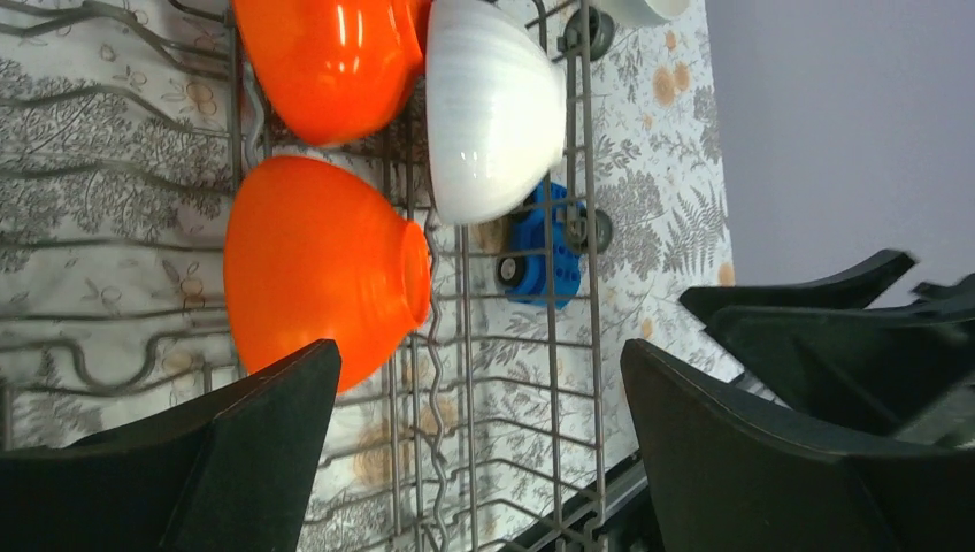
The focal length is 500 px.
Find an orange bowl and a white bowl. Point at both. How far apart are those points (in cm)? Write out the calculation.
Orange bowl: at (334, 48), depth: about 19.6 cm
White bowl: at (496, 83), depth: about 22.0 cm
Gap across the image: about 6.5 cm
Depth gap = 22.0 - 19.6 = 2.4 cm
Distance = sqrt(gap across the image^2 + depth gap^2) = sqrt(6.5^2 + 2.4^2) = 6.9 cm
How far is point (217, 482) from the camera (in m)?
0.081
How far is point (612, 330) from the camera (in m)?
0.450
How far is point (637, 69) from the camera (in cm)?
47.9
